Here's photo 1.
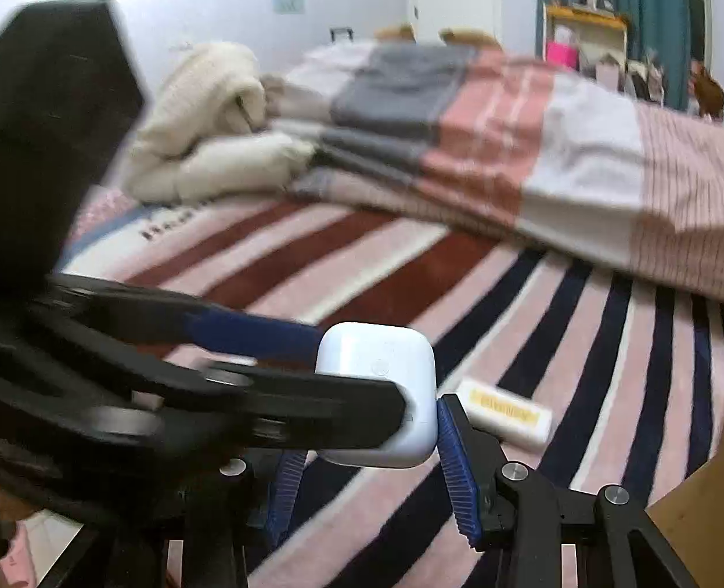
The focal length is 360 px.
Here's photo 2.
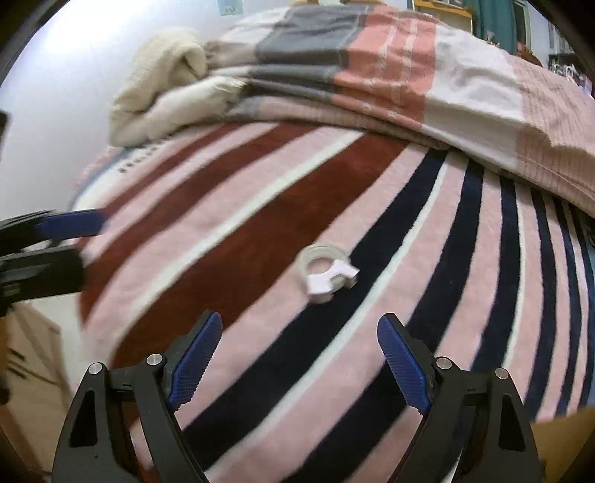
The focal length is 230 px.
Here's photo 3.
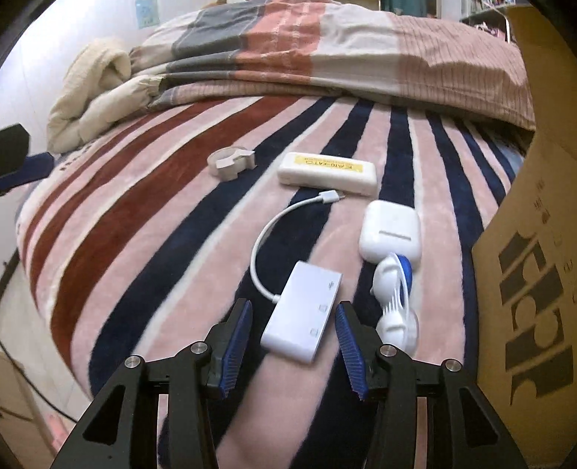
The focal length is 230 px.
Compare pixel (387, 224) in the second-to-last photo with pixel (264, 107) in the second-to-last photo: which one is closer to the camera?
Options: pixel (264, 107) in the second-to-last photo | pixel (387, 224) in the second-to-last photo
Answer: pixel (387, 224) in the second-to-last photo
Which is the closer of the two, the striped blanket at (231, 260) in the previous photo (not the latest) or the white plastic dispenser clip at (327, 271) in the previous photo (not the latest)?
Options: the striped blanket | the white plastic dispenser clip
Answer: the white plastic dispenser clip
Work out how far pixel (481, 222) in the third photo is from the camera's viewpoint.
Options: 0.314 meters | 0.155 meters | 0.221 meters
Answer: 0.155 meters
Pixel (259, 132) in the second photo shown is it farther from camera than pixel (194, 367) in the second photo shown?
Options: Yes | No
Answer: Yes
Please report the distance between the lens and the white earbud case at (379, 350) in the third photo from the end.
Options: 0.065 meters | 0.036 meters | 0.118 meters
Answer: 0.118 meters
